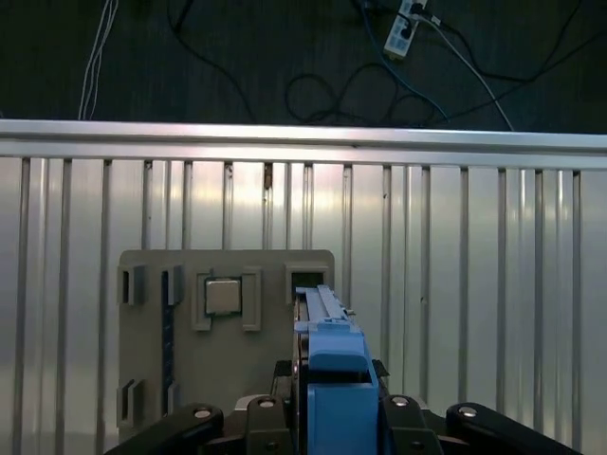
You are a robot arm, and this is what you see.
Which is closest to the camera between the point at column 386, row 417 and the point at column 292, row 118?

The point at column 386, row 417, by the look of it.

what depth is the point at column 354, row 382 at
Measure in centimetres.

About 12 cm.

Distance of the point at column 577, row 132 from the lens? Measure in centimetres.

It's about 126 cm away.

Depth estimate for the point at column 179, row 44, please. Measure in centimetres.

That's 122 cm.

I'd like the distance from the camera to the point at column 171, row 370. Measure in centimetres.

36 cm, roughly.

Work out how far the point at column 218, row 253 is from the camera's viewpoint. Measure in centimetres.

It's 36 cm away.

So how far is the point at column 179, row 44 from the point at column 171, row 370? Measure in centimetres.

Roughly 118 cm in a straight line.

